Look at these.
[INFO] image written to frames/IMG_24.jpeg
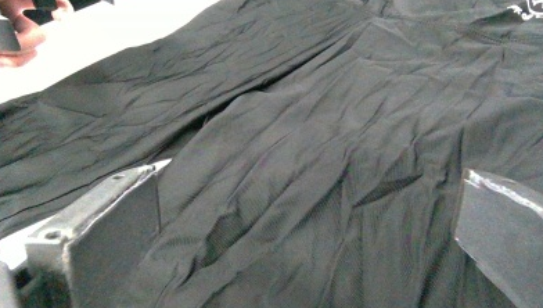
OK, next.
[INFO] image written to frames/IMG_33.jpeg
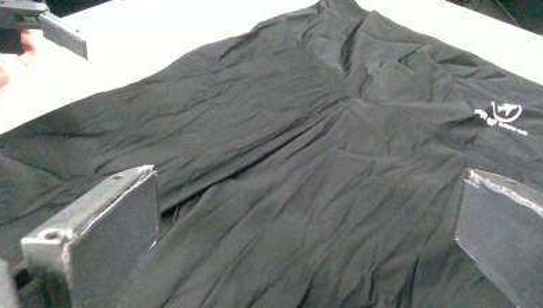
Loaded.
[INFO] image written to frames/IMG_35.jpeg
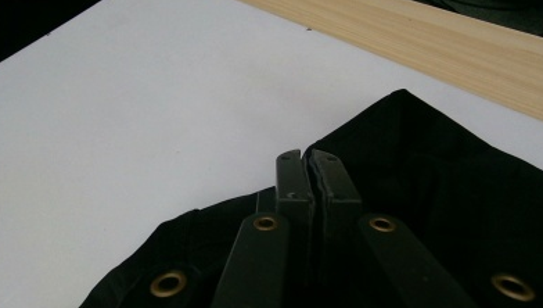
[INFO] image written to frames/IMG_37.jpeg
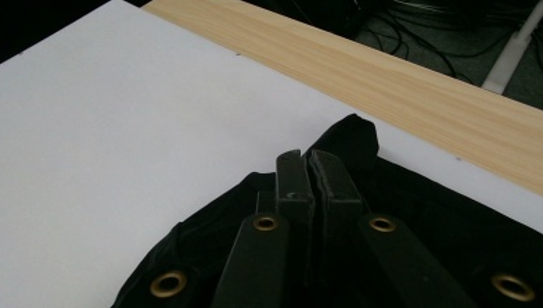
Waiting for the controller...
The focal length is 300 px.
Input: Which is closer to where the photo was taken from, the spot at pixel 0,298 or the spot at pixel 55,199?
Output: the spot at pixel 0,298
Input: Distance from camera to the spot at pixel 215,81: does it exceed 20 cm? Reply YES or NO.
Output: YES
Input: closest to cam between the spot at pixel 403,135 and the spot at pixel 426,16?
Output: the spot at pixel 403,135
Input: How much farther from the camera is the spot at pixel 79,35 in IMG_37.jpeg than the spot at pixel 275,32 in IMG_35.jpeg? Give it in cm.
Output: 10.4 cm
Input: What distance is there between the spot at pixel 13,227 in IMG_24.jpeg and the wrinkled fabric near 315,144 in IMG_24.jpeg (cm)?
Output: 20.5 cm
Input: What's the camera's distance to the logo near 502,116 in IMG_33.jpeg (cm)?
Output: 24.8 cm
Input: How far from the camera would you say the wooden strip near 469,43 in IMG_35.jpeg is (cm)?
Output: 21.6 cm
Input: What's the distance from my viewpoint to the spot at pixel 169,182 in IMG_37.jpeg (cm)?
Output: 20.9 cm
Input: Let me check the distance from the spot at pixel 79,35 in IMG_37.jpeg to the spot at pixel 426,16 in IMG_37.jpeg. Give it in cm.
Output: 148.8 cm
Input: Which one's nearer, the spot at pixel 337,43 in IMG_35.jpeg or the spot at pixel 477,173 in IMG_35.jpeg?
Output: the spot at pixel 477,173 in IMG_35.jpeg
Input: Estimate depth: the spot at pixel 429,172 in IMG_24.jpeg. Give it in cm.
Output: 16.0 cm
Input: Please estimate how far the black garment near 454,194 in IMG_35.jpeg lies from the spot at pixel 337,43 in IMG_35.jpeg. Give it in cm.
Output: 13.0 cm
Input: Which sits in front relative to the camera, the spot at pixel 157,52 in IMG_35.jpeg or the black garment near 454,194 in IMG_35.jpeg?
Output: the black garment near 454,194 in IMG_35.jpeg
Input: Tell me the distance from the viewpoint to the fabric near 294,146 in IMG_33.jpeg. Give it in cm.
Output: 24.8 cm
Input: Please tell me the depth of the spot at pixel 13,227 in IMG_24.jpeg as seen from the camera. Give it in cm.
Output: 20.0 cm
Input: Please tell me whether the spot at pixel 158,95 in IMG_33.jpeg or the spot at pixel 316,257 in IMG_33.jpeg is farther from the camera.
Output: the spot at pixel 158,95 in IMG_33.jpeg
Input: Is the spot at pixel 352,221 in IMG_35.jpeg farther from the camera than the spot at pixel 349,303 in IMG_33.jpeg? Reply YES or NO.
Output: NO
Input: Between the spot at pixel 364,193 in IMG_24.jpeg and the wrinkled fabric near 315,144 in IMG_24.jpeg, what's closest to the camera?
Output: the spot at pixel 364,193 in IMG_24.jpeg
